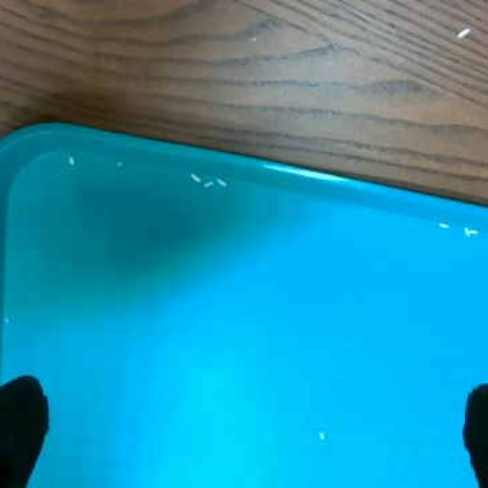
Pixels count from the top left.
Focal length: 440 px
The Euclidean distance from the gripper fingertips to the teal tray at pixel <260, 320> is 7.0 inches.
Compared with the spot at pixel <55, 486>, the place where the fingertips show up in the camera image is higher.
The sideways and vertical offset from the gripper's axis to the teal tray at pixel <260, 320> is 0.1 inches to the right and 3.5 inches down.
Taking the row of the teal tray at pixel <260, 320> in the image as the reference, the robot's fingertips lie below it.
